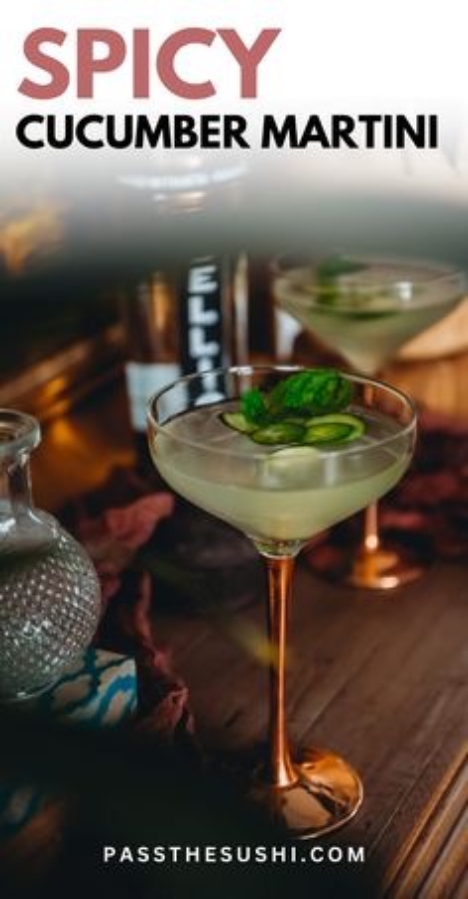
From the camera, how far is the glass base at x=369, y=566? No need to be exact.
110cm

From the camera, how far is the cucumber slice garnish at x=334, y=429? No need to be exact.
88cm

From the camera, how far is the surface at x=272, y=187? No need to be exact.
150cm

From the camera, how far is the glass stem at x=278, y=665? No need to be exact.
91cm

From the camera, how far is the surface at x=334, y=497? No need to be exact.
87cm

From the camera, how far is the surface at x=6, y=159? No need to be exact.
128cm

